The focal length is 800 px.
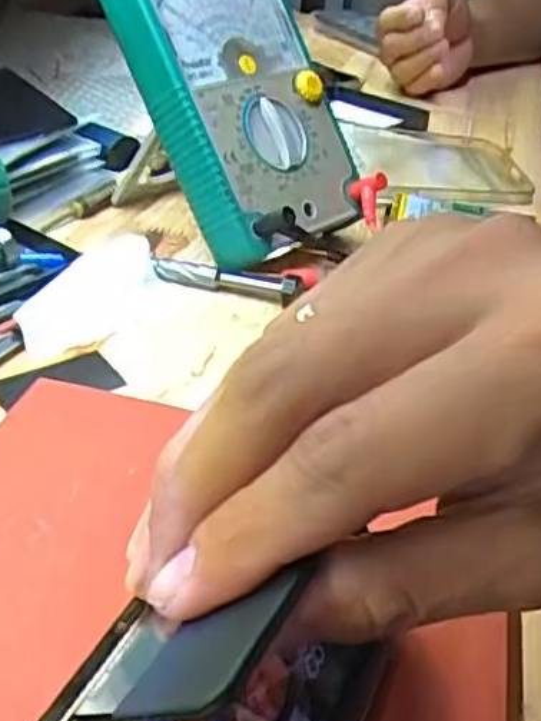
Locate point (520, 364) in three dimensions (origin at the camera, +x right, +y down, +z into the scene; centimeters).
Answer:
(4.0, 0.1, 12.9)

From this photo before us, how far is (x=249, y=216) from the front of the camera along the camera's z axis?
16.28 inches

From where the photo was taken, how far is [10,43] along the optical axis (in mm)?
695

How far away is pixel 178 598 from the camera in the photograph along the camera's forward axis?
144 millimetres

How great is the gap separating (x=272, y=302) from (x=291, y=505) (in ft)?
0.949

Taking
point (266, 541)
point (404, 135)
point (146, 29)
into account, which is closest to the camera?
point (266, 541)

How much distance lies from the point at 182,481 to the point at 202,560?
0.016 metres

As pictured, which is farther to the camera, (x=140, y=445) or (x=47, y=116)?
(x=47, y=116)

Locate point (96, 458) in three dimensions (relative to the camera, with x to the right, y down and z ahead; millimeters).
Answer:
(-65, 37, 302)

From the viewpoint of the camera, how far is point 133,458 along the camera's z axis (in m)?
0.302

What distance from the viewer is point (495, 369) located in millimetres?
130

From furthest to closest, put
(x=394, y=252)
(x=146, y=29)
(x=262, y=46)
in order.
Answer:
(x=262, y=46) → (x=146, y=29) → (x=394, y=252)

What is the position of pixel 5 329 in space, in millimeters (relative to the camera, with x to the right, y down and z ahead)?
(-121, -14, 369)

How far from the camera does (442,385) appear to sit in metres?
0.132

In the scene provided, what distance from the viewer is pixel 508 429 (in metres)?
0.130

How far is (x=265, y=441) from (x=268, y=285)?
0.918 feet

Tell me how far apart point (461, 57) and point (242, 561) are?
0.787 metres

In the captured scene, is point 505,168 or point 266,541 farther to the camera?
point 505,168

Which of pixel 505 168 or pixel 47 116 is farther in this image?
pixel 505 168

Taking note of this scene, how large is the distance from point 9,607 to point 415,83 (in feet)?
2.191

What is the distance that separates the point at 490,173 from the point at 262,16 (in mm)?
226

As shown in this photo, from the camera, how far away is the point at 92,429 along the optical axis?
317mm

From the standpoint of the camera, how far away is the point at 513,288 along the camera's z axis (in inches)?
5.52
